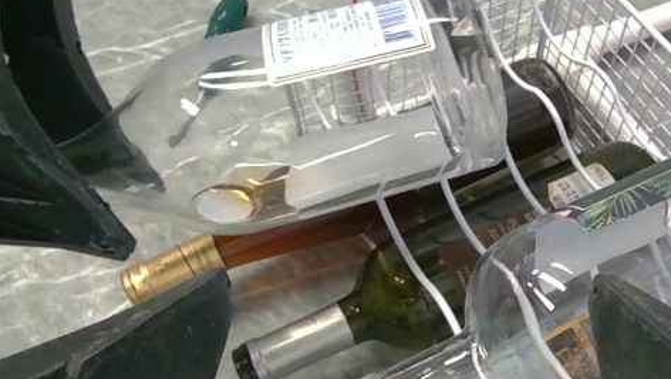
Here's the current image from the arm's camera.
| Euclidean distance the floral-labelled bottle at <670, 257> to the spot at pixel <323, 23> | 0.172 metres |
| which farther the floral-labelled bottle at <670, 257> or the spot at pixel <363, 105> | the spot at pixel <363, 105> |
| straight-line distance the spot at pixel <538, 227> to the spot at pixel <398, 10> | 0.110 metres |
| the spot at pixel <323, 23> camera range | 0.269 metres |
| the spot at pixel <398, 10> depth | 0.264 metres |
